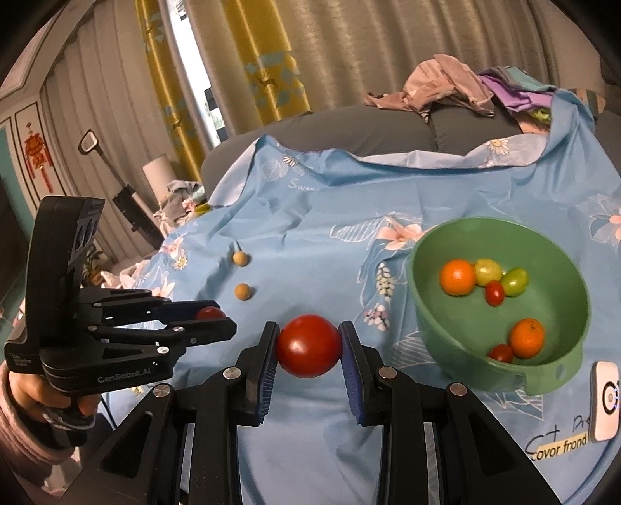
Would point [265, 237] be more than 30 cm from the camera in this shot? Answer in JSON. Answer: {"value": true}
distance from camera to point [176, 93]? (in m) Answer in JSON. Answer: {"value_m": 0.864}
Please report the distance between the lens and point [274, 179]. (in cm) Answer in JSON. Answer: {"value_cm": 64.3}
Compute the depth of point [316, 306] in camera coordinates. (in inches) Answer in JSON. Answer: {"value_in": 12.2}
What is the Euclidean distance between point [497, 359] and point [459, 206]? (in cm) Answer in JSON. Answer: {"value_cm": 29.4}
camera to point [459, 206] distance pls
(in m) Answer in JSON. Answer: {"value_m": 0.358}
